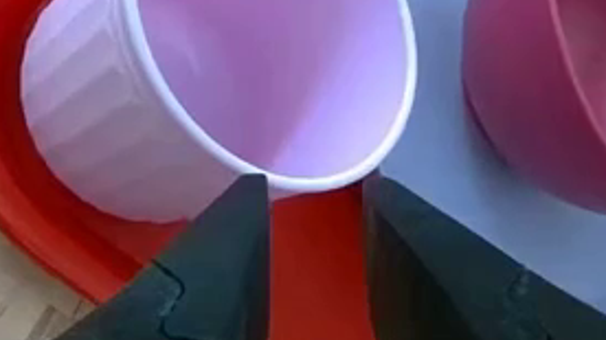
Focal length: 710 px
pixel x=475, y=145 observed depth (m) = 0.336
est. distance pixel x=497, y=139 to pixel x=475, y=145 (m) = 0.031
3D distance between pixel x=29, y=49 and pixel x=571, y=334 (m) = 0.175
camera proximity pixel x=29, y=49 vs pixel x=497, y=139 = pixel x=29, y=49
